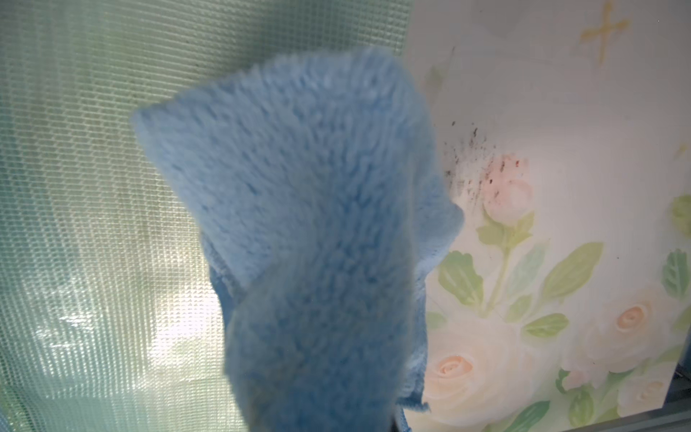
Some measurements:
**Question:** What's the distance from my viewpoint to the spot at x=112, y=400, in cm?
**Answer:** The depth is 18.2 centimeters.

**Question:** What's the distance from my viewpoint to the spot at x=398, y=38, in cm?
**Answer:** The depth is 12.8 centimeters.

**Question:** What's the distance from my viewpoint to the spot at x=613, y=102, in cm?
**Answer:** The depth is 14.9 centimeters.

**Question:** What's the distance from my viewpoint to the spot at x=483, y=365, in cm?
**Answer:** The depth is 20.4 centimeters.

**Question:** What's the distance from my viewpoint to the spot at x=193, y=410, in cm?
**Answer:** The depth is 19.2 centimeters.

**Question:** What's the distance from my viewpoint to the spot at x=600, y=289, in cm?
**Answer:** The depth is 19.1 centimeters.

